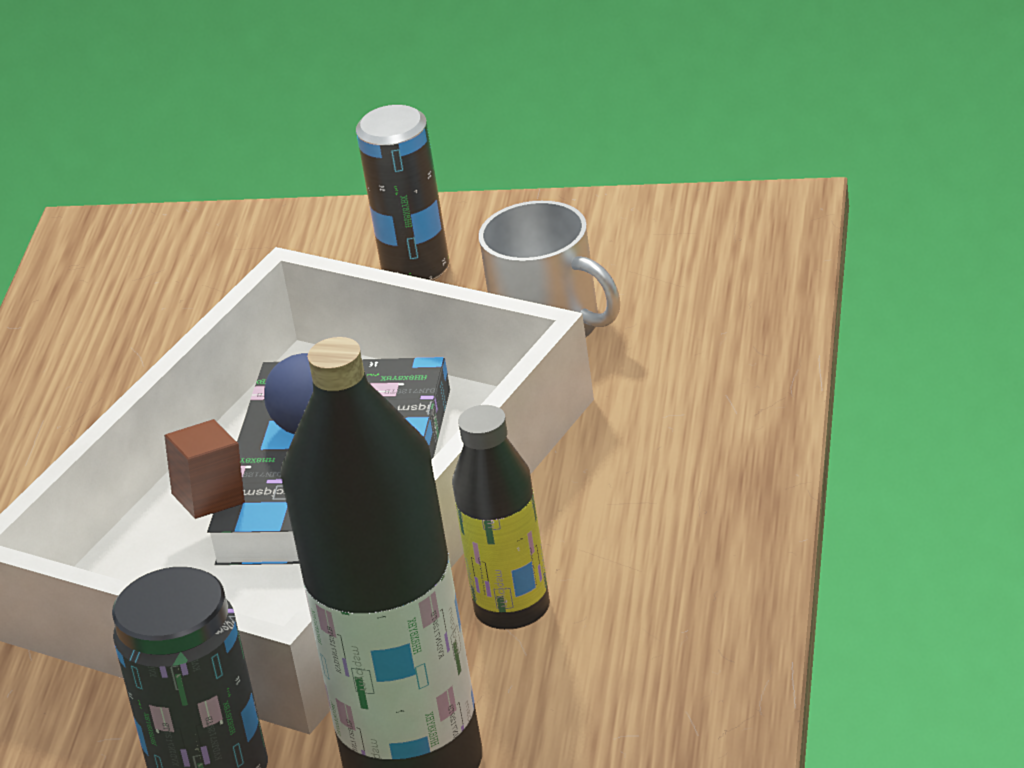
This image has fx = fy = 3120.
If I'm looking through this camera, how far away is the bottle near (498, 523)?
1.98 metres

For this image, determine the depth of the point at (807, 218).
2.39 metres

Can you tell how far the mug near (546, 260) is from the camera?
2.24 metres

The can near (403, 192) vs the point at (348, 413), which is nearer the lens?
the point at (348, 413)

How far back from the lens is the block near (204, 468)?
2.10 metres

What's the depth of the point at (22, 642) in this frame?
2.08 metres

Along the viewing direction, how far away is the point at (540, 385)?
2.16 metres

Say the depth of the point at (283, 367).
2.16 metres

